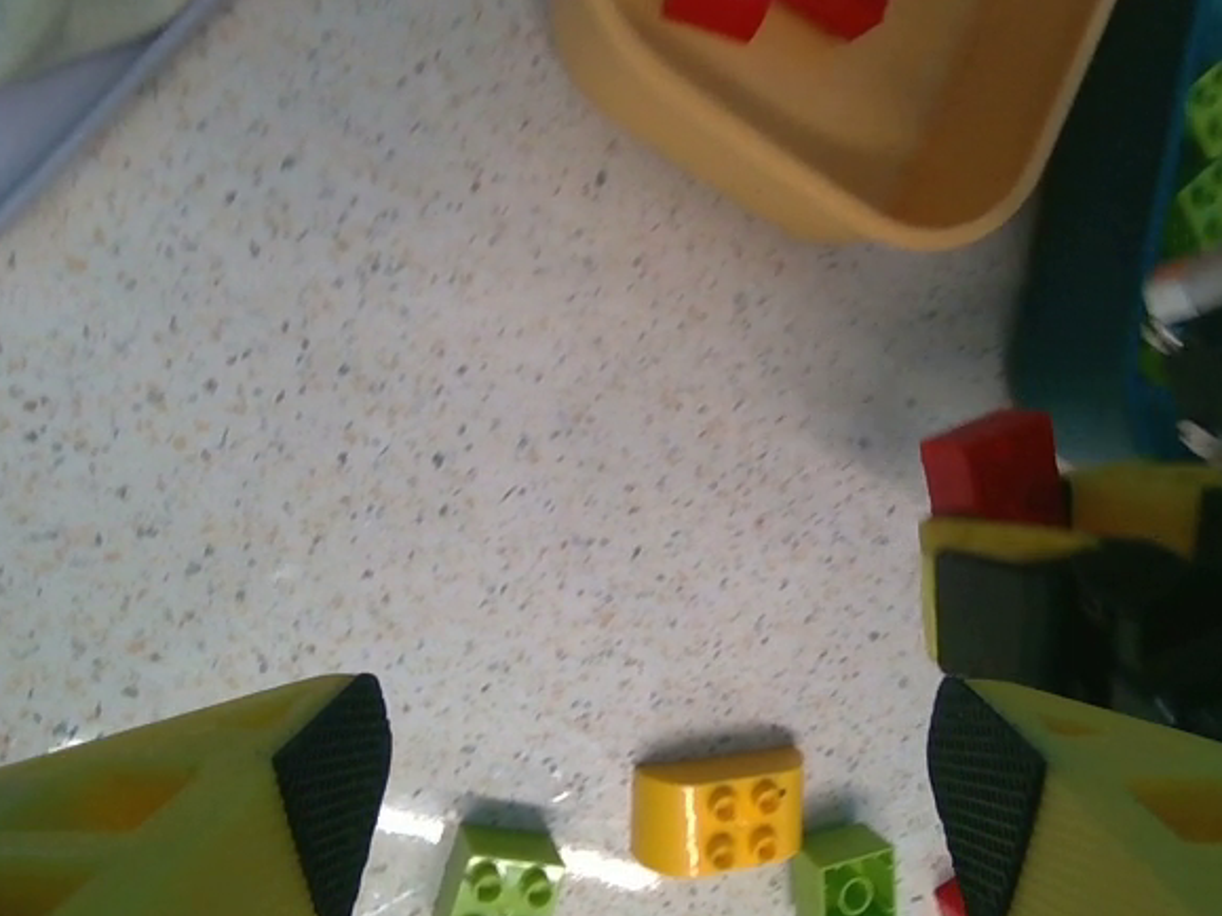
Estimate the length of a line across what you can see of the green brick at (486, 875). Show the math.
True size ≈ 3.6 cm
Endpoints: (444, 875), (562, 875)
Apparent size = 562 - 444 = 118 px
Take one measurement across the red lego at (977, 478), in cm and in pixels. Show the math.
True size ≈ 3.5 cm
Endpoints: (929, 488), (1055, 464)
Apparent size = √((1055 - 929)² + (488 - 464)²) = 128 px
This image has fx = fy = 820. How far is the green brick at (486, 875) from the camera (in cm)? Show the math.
Distance from the camera = focal length × true size / apparent size = 820 × 3.6 / 118 = 25.0 cm
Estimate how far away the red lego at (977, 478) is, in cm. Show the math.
Distance from the camera = focal length × true size / apparent size = 820 × 3.5 / 128 = 22.4 cm
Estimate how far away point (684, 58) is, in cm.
27.4
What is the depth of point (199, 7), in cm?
21.6
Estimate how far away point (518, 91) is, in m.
0.26
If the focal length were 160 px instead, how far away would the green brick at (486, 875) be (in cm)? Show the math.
Distance from the camera = focal length × true size / apparent size = 160 × 3.6 / 118 = 4.9 cm
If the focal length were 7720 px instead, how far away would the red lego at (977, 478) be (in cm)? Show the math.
Distance from the camera = focal length × true size / apparent size = 7720 × 3.5 / 128 = 211.1 cm
